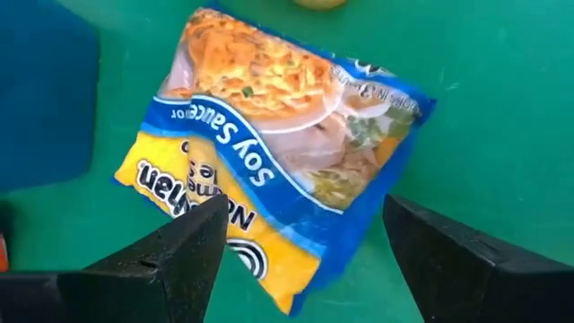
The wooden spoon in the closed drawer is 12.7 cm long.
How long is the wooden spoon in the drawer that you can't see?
12.7 cm

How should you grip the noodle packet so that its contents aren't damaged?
Gently, without crushing the noodles

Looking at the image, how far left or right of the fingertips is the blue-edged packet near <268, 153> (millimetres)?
left 17

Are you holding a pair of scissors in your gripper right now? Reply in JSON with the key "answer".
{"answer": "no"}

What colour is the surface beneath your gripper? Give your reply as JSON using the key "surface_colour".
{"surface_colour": "green"}

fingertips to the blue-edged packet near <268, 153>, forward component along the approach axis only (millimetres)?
17

